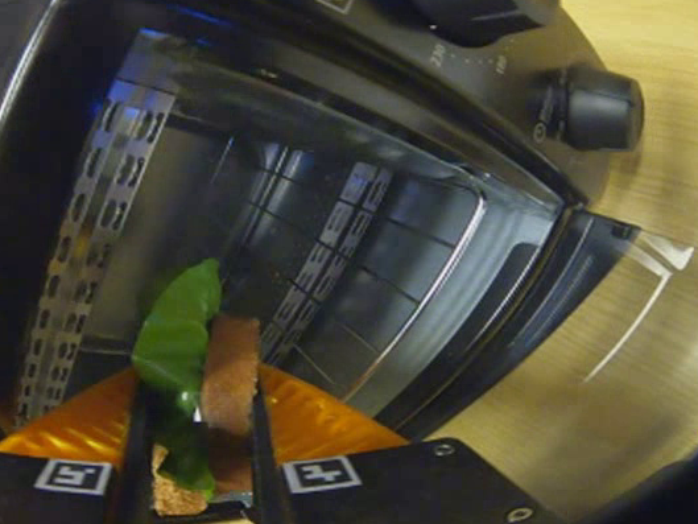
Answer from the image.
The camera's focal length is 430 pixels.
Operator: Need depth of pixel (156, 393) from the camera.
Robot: 4.3 inches
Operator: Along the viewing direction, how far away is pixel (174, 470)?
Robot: 4.2 inches
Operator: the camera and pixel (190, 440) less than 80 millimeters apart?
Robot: nope
